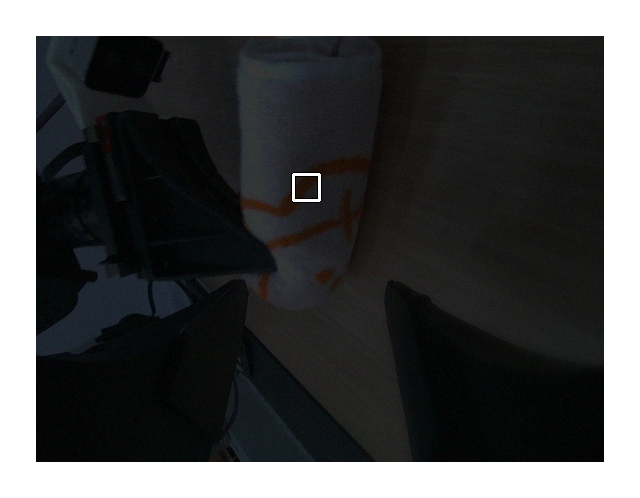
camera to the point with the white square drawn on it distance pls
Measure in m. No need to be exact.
0.15
